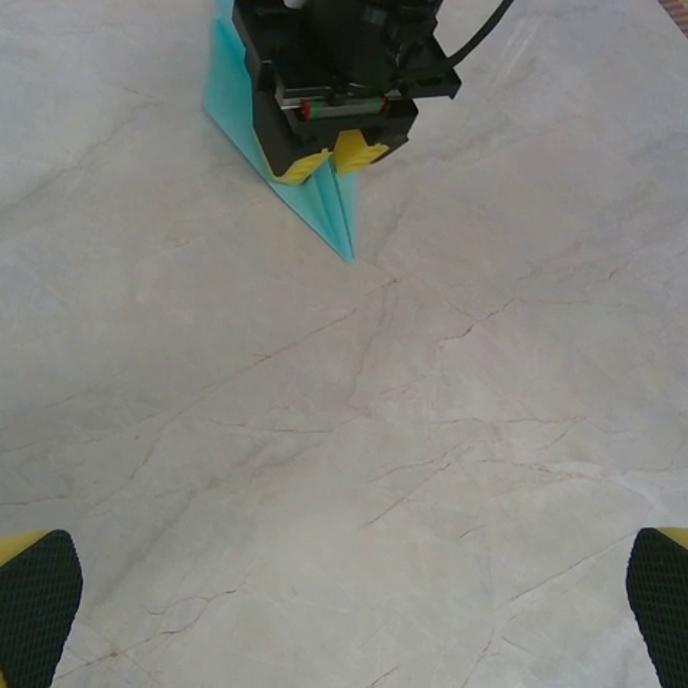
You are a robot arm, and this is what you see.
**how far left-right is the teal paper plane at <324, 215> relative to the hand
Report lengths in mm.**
14 mm to the left

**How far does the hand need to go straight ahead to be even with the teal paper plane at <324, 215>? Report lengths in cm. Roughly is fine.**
about 28 cm

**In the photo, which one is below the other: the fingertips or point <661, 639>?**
point <661, 639>

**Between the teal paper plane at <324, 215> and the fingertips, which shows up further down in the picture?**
the fingertips

